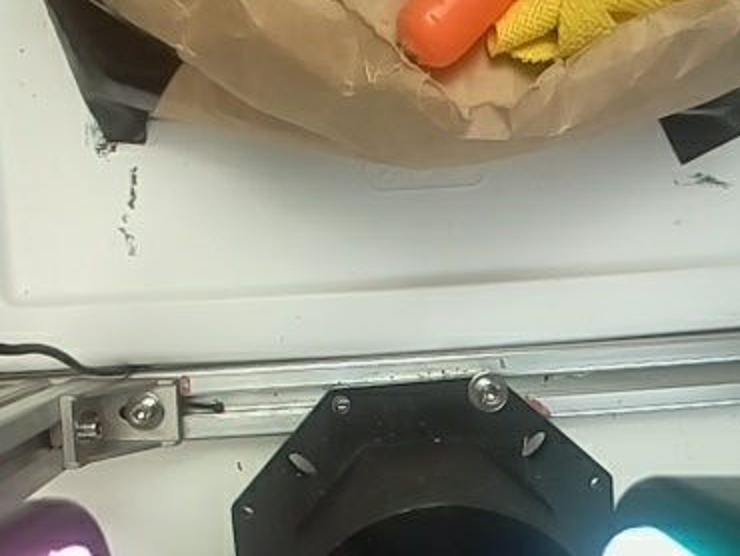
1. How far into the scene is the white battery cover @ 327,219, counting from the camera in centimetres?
White battery cover not visible
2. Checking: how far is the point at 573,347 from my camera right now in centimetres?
Approx. 27.3 cm
